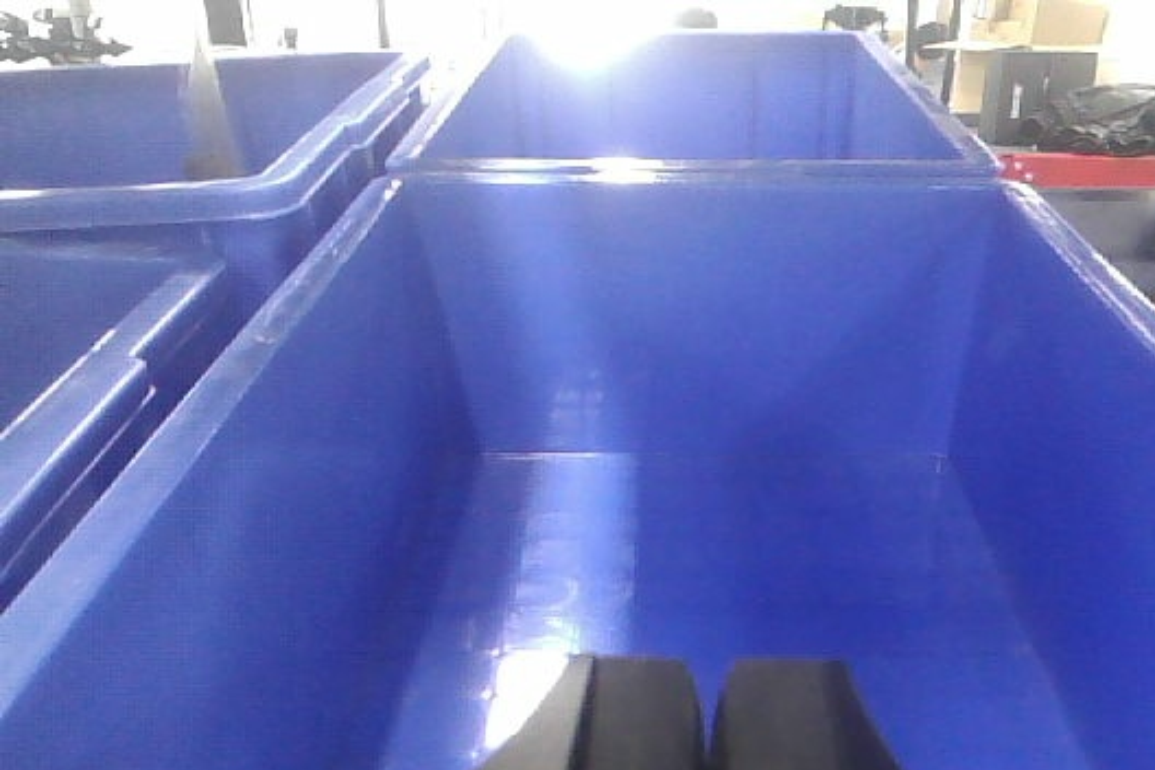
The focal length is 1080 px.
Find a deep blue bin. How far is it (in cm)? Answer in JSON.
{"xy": [722, 99], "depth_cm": 97.0}
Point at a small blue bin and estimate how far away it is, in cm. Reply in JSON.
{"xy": [95, 136], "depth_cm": 76.2}
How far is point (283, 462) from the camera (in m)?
0.378
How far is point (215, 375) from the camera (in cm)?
35.8
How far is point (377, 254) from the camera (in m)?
0.500
